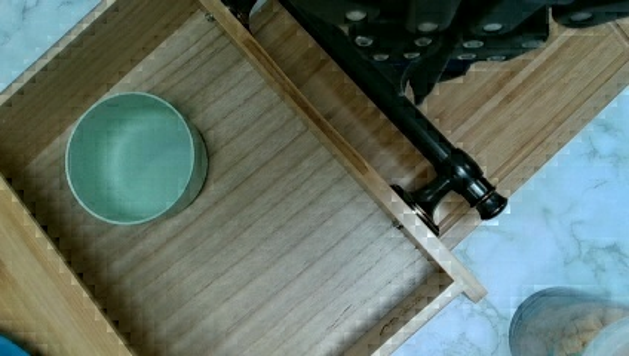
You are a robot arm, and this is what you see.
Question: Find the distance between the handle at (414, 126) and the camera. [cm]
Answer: 35.9 centimeters.

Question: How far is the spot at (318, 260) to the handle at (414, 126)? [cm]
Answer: 15.0 centimeters.

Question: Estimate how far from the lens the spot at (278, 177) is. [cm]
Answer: 42.8 centimeters.

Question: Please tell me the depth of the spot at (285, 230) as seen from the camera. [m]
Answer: 0.422 meters.

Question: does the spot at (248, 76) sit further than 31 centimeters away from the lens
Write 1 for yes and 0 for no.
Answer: 1

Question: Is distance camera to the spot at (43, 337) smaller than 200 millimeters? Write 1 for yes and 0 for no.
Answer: 0

